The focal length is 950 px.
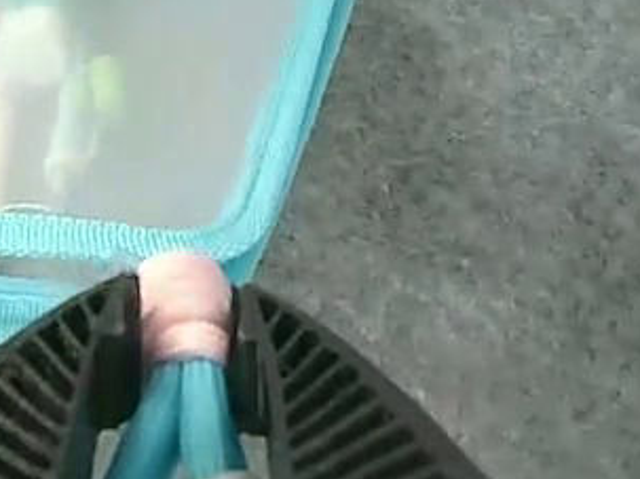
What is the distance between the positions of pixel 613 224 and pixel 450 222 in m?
0.062

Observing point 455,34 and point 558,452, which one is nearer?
point 558,452

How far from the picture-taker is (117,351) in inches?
4.77

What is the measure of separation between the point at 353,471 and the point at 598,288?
28.8 centimetres

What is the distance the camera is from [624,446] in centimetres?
35.4

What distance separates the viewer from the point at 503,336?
36.0 centimetres

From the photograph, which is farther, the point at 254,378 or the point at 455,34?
the point at 455,34

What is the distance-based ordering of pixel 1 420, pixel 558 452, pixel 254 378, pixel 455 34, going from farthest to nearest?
pixel 455 34
pixel 558 452
pixel 254 378
pixel 1 420

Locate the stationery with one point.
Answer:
[28,87]

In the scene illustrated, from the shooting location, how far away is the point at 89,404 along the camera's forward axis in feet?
0.367

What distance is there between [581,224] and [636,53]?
88 millimetres

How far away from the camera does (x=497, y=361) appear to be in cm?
35.8

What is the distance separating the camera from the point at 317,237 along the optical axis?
0.364 metres

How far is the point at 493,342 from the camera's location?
1.179 feet

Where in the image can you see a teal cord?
[134, 465]

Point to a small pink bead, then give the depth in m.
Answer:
(186,292), 0.136 m

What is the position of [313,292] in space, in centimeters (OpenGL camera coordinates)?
(-0.2, -2.0, -35.8)

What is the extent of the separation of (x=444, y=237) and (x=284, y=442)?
271 millimetres

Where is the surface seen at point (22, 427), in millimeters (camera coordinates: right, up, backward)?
(-32, -20, -103)

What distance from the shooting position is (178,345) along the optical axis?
130 mm
